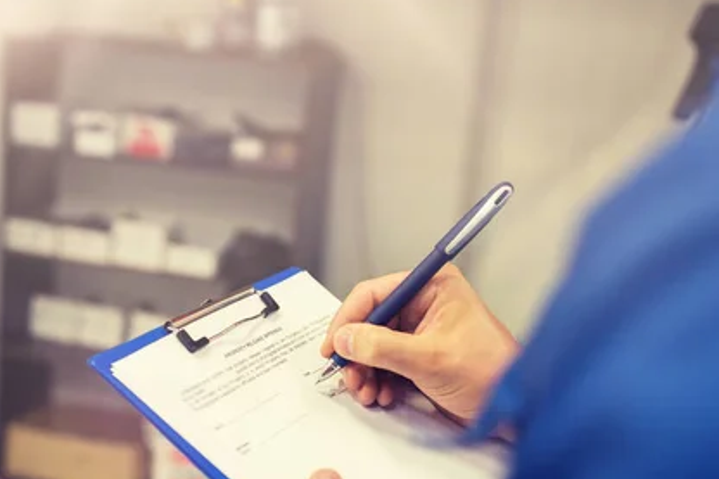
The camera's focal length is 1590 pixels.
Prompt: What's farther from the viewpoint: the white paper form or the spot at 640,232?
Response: the white paper form

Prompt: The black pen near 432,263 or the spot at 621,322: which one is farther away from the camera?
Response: the black pen near 432,263

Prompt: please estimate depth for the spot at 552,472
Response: 22.1 inches

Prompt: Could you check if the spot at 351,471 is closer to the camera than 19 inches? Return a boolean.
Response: false

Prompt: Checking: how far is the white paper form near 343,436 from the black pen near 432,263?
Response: 4.8 inches

